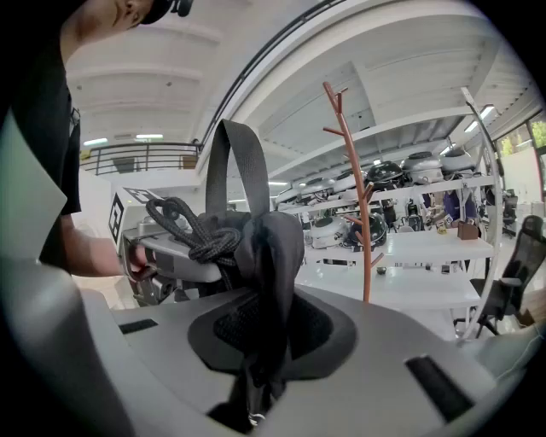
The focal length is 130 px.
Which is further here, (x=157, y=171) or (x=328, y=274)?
(x=157, y=171)

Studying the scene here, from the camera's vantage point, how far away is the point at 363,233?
0.517 meters

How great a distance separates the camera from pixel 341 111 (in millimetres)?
446

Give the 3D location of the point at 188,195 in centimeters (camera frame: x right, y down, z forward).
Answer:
(-290.5, -83.9, 388.7)

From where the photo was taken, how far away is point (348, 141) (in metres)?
0.471

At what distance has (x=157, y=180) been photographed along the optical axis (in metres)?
2.731

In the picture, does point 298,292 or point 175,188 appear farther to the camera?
point 175,188

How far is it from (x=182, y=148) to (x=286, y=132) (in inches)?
129.89

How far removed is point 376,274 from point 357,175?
126.8 centimetres

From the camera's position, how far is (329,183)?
119.3 centimetres

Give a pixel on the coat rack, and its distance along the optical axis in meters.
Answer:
(364, 206), 0.490 meters

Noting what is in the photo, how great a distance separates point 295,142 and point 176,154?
3.515 metres

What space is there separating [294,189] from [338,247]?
2.494 feet

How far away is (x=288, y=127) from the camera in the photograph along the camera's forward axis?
6.831ft

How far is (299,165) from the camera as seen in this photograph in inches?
46.46

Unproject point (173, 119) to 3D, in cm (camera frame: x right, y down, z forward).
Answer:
(-288.8, -288.0, 257.0)

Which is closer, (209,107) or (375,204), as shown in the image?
(209,107)

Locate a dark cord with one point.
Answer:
(192, 232)

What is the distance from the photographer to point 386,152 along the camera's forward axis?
1015mm

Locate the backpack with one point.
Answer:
(270, 256)
